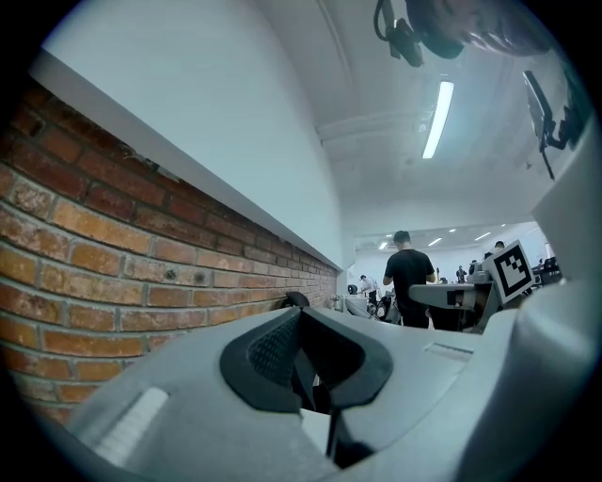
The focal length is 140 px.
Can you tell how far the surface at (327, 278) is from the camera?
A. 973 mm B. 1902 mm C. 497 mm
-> B.
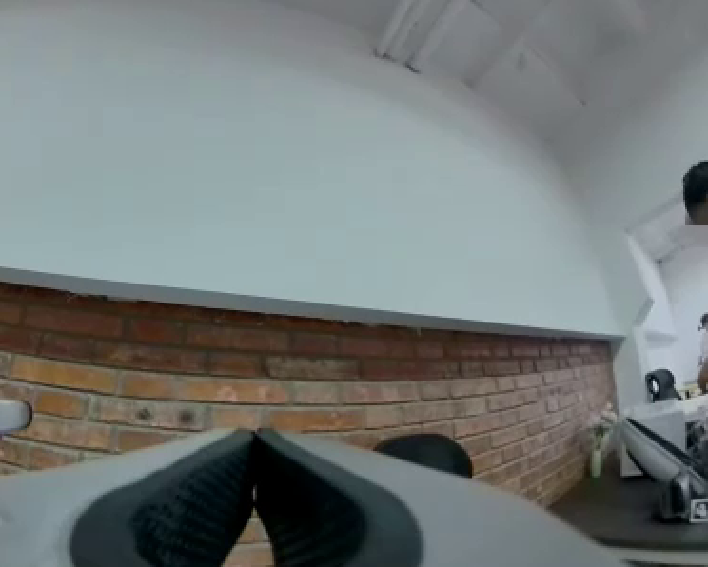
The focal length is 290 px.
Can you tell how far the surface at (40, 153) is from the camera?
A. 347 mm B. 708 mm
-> A.
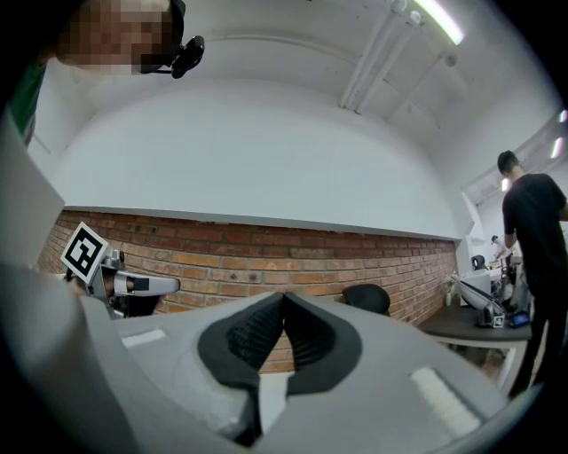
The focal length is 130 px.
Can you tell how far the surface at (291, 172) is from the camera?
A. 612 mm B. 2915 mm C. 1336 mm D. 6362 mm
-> A.
